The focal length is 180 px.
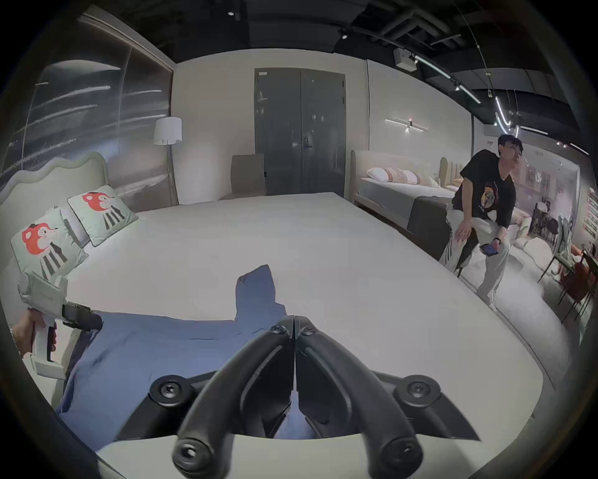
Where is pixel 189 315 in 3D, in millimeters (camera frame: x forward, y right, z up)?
(273, -206, -140)

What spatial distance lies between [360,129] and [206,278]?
3.118 meters

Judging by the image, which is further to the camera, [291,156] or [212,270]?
[291,156]

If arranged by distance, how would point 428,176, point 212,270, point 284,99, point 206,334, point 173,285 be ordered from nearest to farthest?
1. point 206,334
2. point 173,285
3. point 212,270
4. point 284,99
5. point 428,176

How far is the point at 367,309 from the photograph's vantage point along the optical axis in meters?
0.294

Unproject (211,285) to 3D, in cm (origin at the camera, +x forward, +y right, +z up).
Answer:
(35.4, -19.5, -10.0)

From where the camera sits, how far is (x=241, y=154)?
7.779ft

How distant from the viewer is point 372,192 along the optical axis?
2254mm

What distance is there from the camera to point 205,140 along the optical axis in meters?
2.159

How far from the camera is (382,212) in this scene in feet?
6.665

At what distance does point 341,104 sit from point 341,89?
267mm

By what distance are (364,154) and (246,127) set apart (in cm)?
186.5

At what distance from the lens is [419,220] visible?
1.403 metres

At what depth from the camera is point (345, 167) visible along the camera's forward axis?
274.4 cm

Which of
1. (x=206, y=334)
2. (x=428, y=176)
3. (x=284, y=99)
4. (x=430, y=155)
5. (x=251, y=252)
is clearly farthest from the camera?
(x=430, y=155)

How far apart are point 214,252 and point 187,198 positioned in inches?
102.79

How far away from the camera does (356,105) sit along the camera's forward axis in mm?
2273

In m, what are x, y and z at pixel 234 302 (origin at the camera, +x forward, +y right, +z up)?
(0.313, -0.125, -0.119)

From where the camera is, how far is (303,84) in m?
2.032

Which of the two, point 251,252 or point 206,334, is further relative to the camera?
point 251,252

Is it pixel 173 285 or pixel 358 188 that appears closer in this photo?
pixel 173 285

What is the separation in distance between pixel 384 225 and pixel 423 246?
3.418ft

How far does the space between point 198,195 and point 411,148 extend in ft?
12.915
